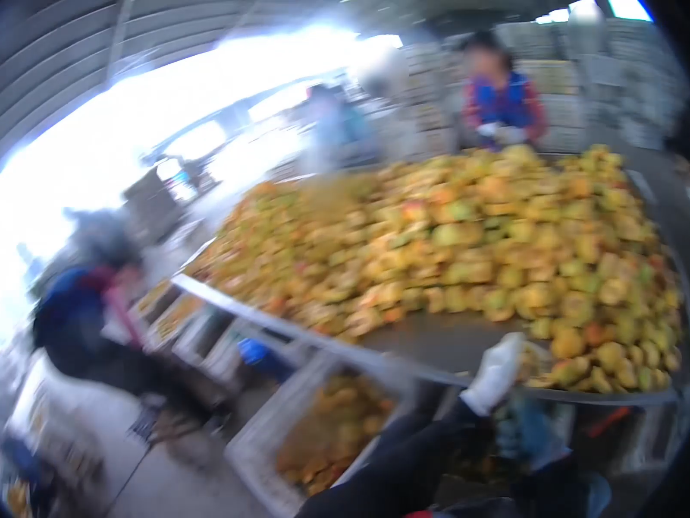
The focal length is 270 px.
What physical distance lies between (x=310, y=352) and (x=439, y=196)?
0.658 meters

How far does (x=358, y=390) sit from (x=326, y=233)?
57.1 cm

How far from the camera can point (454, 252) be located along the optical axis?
0.613 m

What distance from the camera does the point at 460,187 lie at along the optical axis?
612 mm

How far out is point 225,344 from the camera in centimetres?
105.5

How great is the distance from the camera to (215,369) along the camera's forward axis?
1.068 m

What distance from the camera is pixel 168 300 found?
1606mm

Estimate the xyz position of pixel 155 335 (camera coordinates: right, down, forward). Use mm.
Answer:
(-1168, 481, 1282)

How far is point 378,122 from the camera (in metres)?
2.065

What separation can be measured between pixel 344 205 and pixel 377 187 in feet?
0.670

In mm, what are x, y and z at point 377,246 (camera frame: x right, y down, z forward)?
(96, -38, 773)

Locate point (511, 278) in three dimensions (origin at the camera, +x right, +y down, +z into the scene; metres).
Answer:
(0.383, 0.045, 0.517)

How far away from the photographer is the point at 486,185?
0.570 metres

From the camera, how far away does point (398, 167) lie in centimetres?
128.2

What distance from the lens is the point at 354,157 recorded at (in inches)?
71.21
